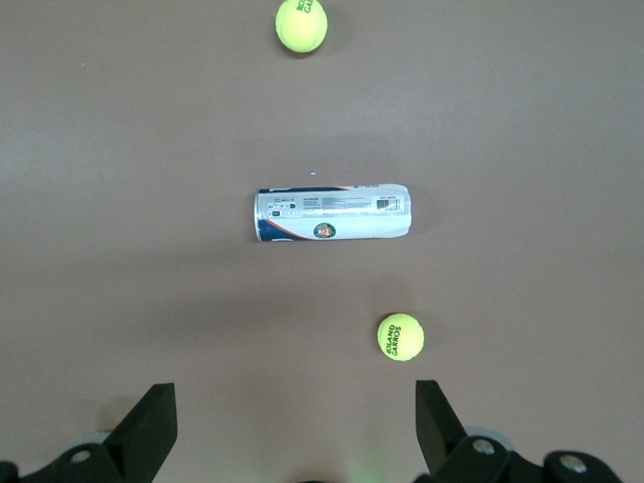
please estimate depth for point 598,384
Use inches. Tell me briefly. The camera is 25.9 in from point 598,384.
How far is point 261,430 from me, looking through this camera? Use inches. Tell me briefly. 26.8 in.
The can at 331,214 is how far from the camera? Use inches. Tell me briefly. The camera is 21.3 in from the can at 331,214.
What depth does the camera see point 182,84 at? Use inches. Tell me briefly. 23.0 in from the camera.
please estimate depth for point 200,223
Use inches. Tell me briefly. 24.4 in, roughly.
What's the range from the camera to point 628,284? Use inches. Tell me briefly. Somewhere near 24.7 in.
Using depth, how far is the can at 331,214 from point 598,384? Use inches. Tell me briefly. I get 20.8 in.
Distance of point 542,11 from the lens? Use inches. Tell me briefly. Around 22.1 in.
